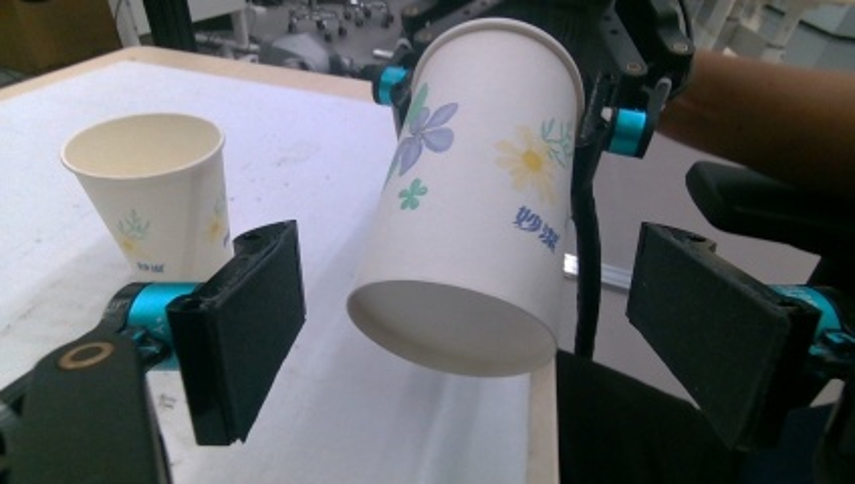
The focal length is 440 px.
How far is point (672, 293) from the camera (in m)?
0.082
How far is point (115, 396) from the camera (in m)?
0.053
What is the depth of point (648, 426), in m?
0.315
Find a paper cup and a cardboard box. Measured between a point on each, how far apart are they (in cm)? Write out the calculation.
Paper cup: pixel (454, 297), depth: about 9.4 cm
Cardboard box: pixel (57, 33), depth: about 194.7 cm
Gap across the image: about 191.3 cm
Depth gap = 194.7 - 9.4 = 185.3 cm
Distance = sqrt(gap across the image^2 + depth gap^2) = sqrt(191.3^2 + 185.3^2) = 266.3 cm
